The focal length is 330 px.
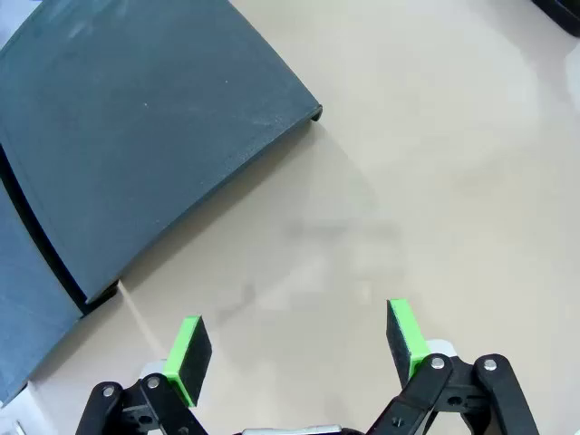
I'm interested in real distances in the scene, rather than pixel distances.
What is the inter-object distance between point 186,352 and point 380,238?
0.555 feet

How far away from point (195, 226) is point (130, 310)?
0.332ft

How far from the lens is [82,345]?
273mm

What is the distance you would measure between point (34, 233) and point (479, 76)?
1.294ft

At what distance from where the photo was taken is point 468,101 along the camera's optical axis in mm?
236

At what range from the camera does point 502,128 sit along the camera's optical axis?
0.23m

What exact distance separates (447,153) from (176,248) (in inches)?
9.21

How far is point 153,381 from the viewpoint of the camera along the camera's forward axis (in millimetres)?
92

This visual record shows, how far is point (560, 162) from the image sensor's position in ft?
0.71

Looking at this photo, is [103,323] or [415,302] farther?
[103,323]

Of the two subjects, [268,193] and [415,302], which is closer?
[415,302]

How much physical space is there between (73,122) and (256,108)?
135mm

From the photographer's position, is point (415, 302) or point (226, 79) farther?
point (415, 302)

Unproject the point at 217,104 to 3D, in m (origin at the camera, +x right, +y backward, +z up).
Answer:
(-0.046, -0.191, 0.073)

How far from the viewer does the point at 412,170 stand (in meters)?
0.24

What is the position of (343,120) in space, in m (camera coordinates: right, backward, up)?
(0.041, -0.251, 0.082)

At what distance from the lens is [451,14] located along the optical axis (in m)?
0.24

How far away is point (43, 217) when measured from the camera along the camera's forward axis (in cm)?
20.0

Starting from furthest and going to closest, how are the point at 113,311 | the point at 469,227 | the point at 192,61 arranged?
the point at 113,311, the point at 469,227, the point at 192,61

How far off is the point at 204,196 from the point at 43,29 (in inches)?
8.41

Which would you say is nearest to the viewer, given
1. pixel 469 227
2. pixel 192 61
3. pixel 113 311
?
pixel 192 61

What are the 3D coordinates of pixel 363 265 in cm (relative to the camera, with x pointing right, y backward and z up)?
(5.3, -23.8, -3.1)

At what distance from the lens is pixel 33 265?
0.654 ft
